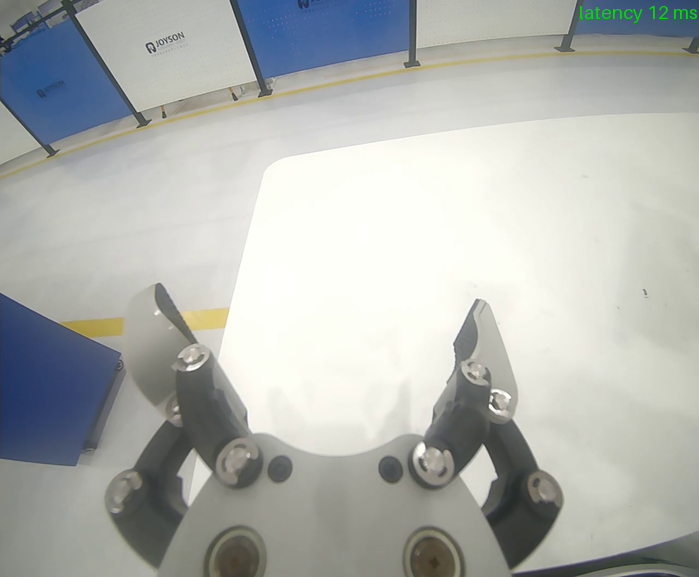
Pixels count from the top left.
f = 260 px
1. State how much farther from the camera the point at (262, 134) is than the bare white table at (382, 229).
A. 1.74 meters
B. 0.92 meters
A. 1.74 meters
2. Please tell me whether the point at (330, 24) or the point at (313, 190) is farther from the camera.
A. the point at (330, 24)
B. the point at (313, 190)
A. the point at (330, 24)
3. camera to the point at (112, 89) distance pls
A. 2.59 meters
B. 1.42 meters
A. 2.59 meters
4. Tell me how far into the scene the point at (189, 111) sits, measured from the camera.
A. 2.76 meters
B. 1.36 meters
A. 2.76 meters
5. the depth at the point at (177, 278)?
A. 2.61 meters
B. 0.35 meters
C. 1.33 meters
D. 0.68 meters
C. 1.33 meters
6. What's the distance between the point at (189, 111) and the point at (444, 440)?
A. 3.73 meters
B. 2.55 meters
A. 3.73 meters
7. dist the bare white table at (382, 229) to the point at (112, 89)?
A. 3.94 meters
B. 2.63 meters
A. 3.94 meters
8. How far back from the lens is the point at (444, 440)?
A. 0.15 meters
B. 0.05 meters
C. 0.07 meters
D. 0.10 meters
C. 0.07 meters
